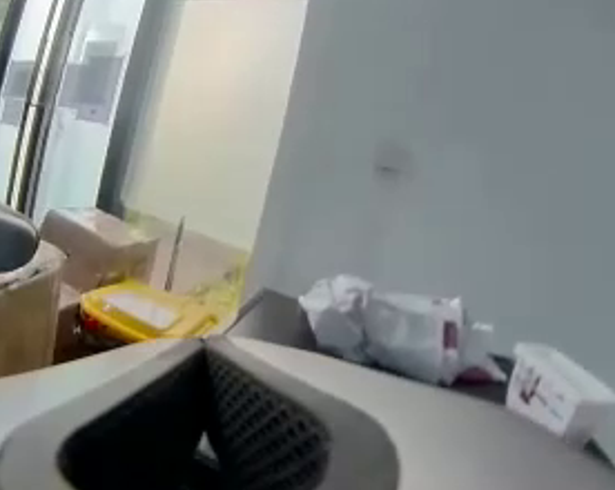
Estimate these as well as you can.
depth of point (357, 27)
3.4 ft.
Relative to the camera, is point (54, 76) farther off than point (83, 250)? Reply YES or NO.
YES.
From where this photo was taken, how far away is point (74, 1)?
4.8 ft.
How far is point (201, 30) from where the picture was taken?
4.6 ft.
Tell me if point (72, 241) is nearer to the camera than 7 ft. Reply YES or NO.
YES.
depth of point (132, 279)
4.2 ft.
